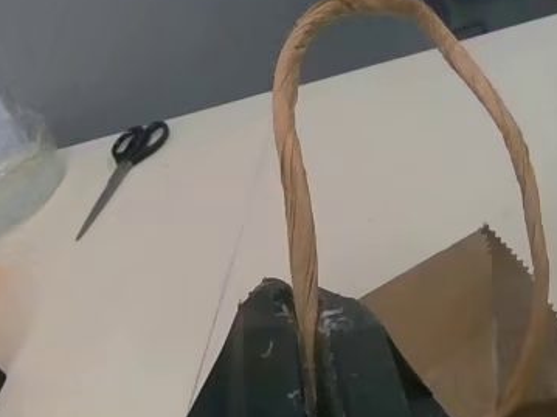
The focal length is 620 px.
**What's the depth to the spot at pixel <357, 405> (cm)?**
6.4 cm

**Checking: how far is the spot at pixel <388, 396> from my camera right now (cm)?**
6.6 cm

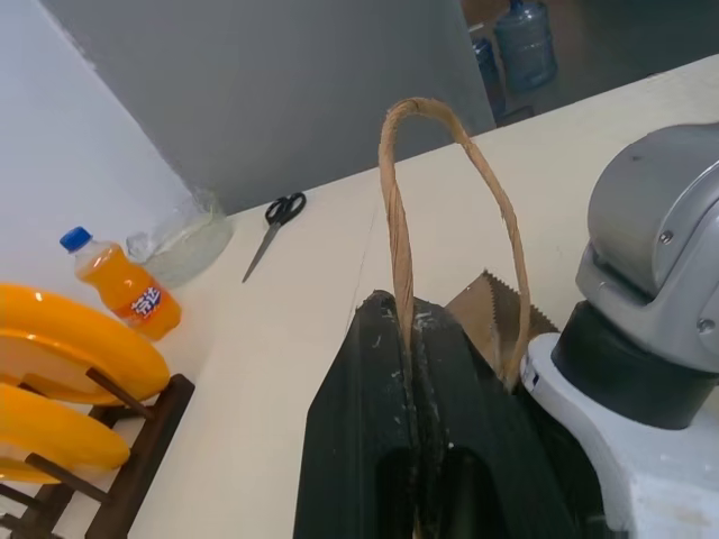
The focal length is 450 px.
**What's the depth to the spot at pixel <198, 430> (cm)?**
37.8 cm

**Checking: how far is the spot at pixel <575, 401> from my camera right now (cm)?**
14.8 cm

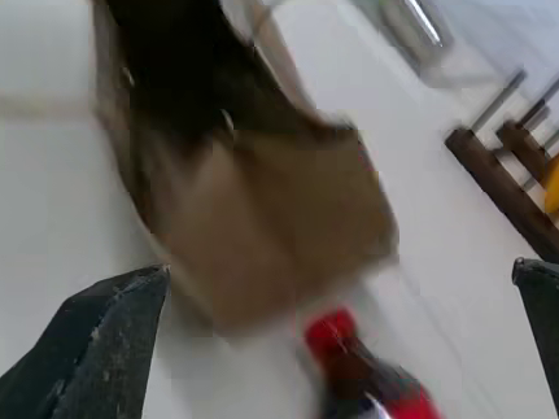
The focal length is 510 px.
**What's the depth to the spot at pixel <424, 276> (cm)?**
33.8 cm

**Checking: how far is the spot at pixel <547, 217> from my camera right now (cm)?**
44.6 cm

